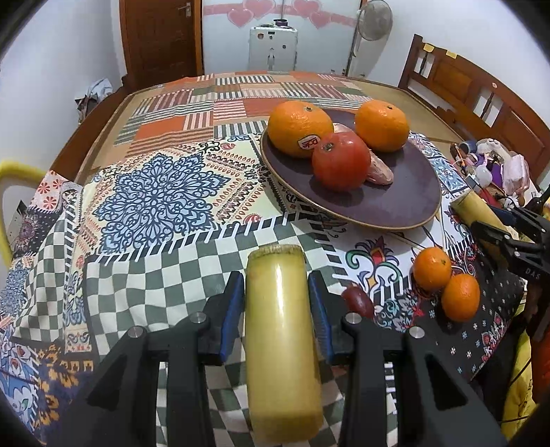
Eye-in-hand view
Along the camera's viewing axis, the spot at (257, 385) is 7.7 cm out.
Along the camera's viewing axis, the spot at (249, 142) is 23.3 cm out.
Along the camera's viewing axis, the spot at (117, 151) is 52.2 cm out.
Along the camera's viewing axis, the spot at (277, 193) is 18.9 cm out.
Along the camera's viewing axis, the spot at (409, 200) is 17.7 cm out.
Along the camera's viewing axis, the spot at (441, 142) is 74.3 cm out.
